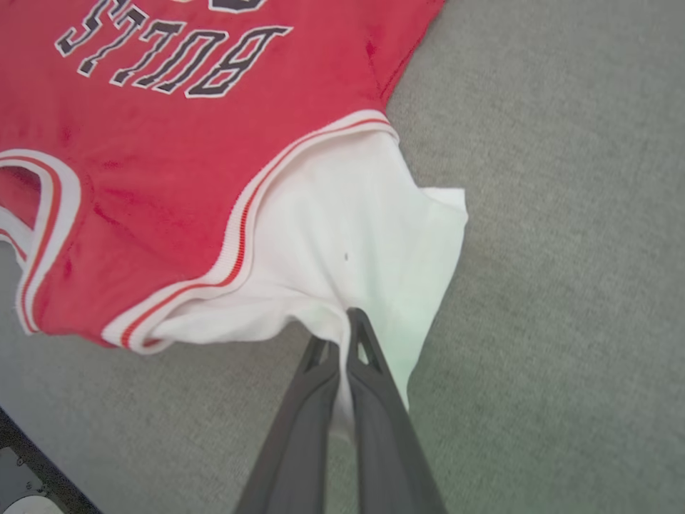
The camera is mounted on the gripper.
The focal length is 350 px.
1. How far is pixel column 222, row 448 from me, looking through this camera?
15.2 centimeters.
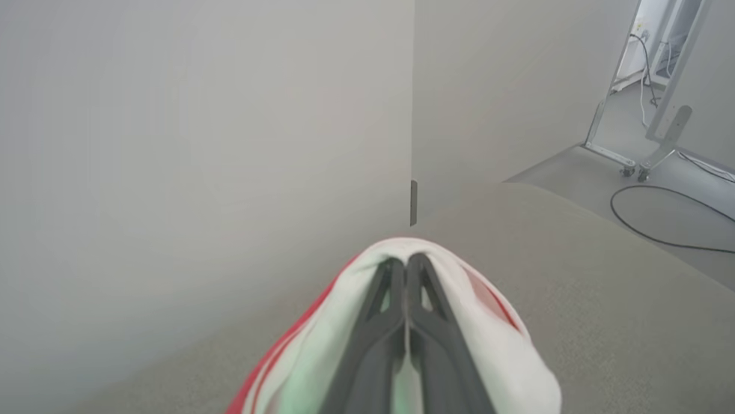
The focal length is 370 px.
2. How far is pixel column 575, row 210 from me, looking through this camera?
60.5 centimeters.
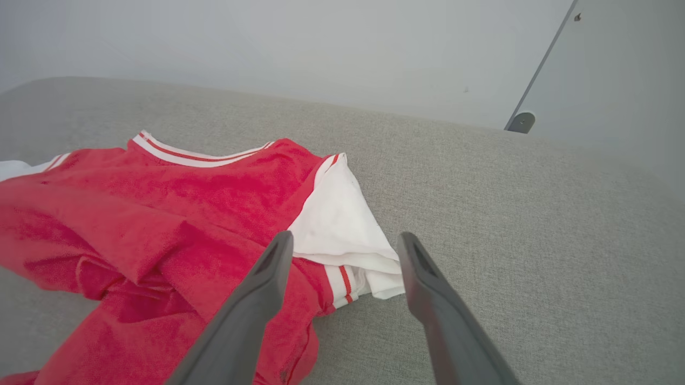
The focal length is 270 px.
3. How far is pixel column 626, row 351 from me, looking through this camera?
18.7 centimeters.
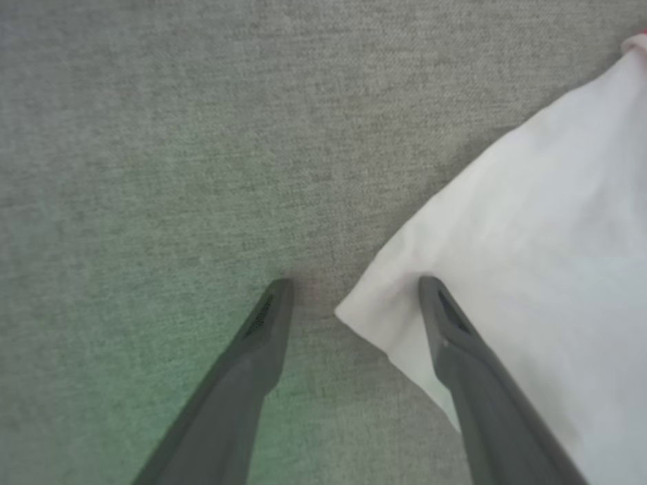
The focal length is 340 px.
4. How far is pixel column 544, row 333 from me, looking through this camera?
9.6 centimeters.
